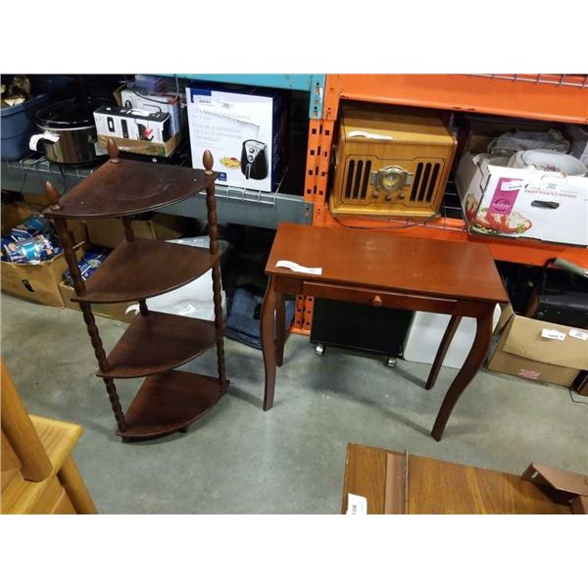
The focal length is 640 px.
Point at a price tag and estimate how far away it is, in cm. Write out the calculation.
Position in the image: (298, 268)
Endpoints: (276, 263), (321, 272)
Size in the image = sqrt((321 - 276)**2 + (272 - 263)**2) = 46 px
Real size ~ 15.3 cm
Distance = focal length * real size / size in the image = 640 * 15.3 / 46 = 212.9 cm
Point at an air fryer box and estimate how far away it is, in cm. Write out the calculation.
Position in the image: (240, 133)
Endpoints: (193, 86), (280, 178)
Size in the image = sqrt((280 - 193)**2 + (178 - 86)**2) = 127 px
Real size ~ 47.0 cm
Distance = focal length * real size / size in the image = 640 * 47.0 / 127 = 236.9 cm
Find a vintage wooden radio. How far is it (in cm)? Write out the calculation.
Position in the image: (390, 162)
Endpoints: (332, 184), (454, 138)
Size in the image = sqrt((454 - 332)**2 + (184 - 138)**2) = 130 px
Real size ~ 47.5 cm
Distance = focal length * real size / size in the image = 640 * 47.5 / 130 = 233.8 cm
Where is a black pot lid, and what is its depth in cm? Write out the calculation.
Position in the image: (70, 113)
Endpoints: (37, 119), (109, 102)
Size in the image = sqrt((109 - 37)**2 + (119 - 102)**2) = 74 px
Real size ~ 29.5 cm
Distance = focal length * real size / size in the image = 640 * 29.5 / 74 = 255.1 cm
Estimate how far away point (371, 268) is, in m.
2.140
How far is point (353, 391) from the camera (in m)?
2.618
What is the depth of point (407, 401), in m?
2.594
